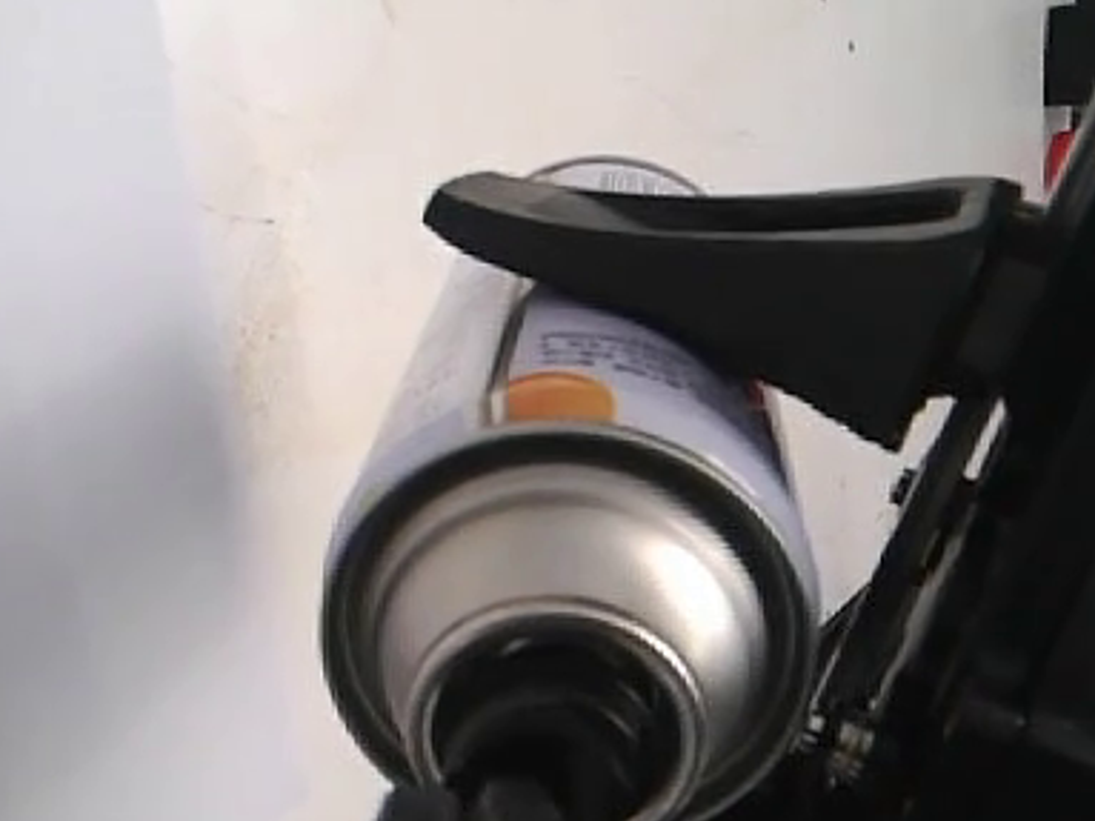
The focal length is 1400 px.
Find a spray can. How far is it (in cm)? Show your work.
Position in the image: (573, 582)
Edge pixels: (357, 488), (811, 668)
Size in the image = sqrt((811 - 357)^2 + (668 - 488)^2) = 488 px
Real size: about 5.8 cm
Depth = focal length * real size / size in the image = 1400 * 5.8 / 488 = 16.6 cm
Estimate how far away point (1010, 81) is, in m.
0.633
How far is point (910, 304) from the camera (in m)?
0.190
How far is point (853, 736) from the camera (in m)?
0.200
